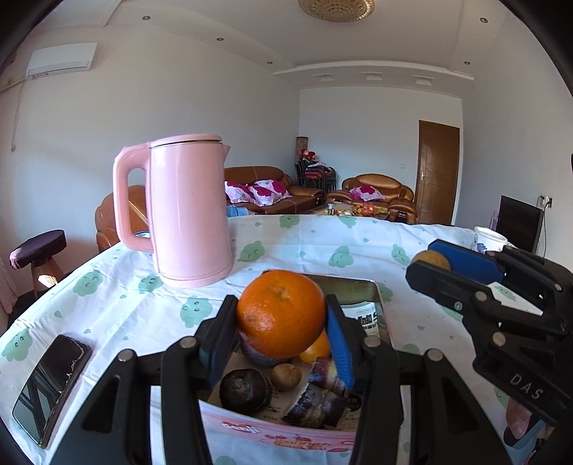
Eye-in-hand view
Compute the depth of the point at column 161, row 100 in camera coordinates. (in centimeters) Roughly 184 centimeters.
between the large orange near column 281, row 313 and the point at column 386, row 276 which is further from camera Farther: the point at column 386, row 276
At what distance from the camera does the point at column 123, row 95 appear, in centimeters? The point at column 123, row 95 sits about 143 centimeters away.
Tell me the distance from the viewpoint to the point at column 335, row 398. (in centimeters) Looks like 12 centimeters.
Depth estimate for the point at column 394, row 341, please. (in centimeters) 21 centimeters.
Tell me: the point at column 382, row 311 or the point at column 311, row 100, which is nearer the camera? Looks like the point at column 382, row 311.
